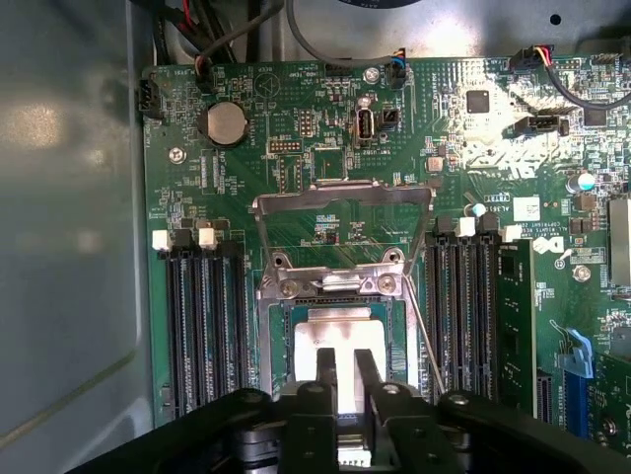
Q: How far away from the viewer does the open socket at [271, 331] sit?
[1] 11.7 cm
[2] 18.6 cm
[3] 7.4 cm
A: 2
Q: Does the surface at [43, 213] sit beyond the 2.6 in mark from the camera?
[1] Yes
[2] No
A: 1
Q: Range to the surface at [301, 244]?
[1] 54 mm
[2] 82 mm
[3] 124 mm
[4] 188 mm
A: 4
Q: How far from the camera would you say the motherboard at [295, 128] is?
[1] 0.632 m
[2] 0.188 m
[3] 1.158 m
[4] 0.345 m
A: 2
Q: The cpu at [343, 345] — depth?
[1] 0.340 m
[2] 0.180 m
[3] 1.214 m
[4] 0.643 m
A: 2
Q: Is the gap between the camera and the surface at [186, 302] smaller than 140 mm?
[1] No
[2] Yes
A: 1
